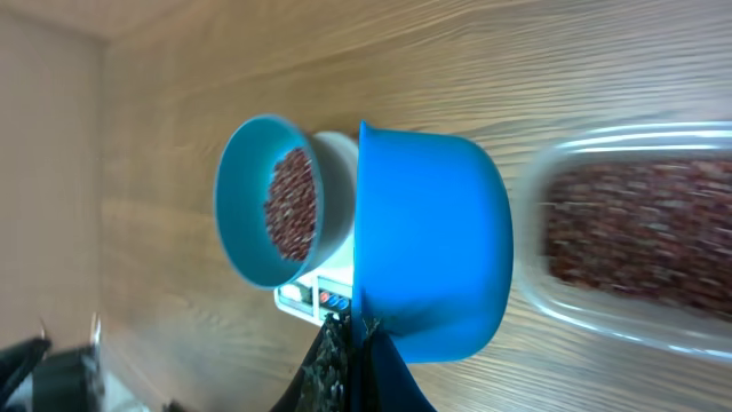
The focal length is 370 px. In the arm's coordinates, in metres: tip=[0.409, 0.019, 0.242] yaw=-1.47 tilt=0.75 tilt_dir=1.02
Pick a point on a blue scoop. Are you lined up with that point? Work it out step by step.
Blue scoop: pixel (432, 253)
Going straight down, the gripper lands at: (542, 253)
Offset right in the picture ≈ 0.011 m (measured in the arm's xy plane; from this camera angle, the point appears left of the landing spot)
Offset up in the picture ≈ 0.022 m
Picture right, in the arm's axes = (cos(yaw), sin(yaw)) = (cos(-1.47), sin(-1.47)) = (0.101, -0.995)
Picture up, in the arm's axes = (-sin(yaw), cos(yaw)) = (0.995, 0.101)
Move = offset right × picture right + offset up × picture up = 0.011 × (0.101, -0.995) + 0.022 × (0.995, 0.101) = (0.023, -0.009) m
Goal = tip + move = (0.409, 0.019) + (0.023, -0.009) = (0.432, 0.010) m
Length of the move = √(0.023² + (-0.009)²) = 0.025 m
Lined up (within 0.02 m)? 0.025 ≥ 0.02, so no
